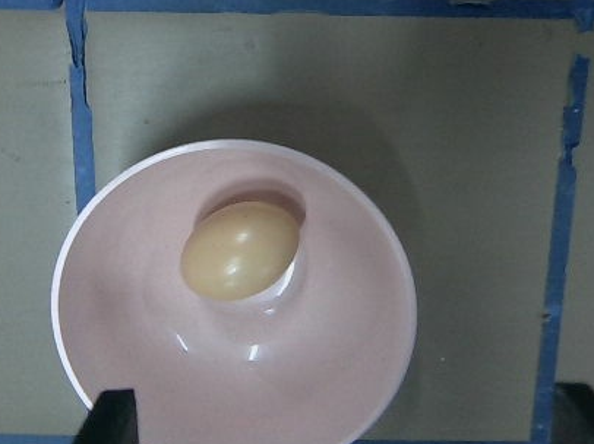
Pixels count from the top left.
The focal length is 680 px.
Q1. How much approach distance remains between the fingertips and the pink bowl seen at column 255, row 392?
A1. About 15.7 centimetres along the axis.

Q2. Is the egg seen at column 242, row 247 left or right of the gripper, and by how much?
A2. For the egg seen at column 242, row 247: 3.3 centimetres to the left.

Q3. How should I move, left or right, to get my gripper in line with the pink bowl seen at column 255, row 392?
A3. Easy: left.

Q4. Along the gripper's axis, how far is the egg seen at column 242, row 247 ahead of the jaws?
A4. Around 14.4 centimetres forward.

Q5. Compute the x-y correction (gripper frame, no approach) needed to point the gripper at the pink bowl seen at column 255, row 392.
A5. The in-plane displacement from the gripper axis to the pink bowl seen at column 255, row 392 amounts to 2.9 centimetres to the left and 7.1 centimetres down.

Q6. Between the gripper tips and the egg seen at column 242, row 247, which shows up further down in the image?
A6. The gripper tips are further down in the image.

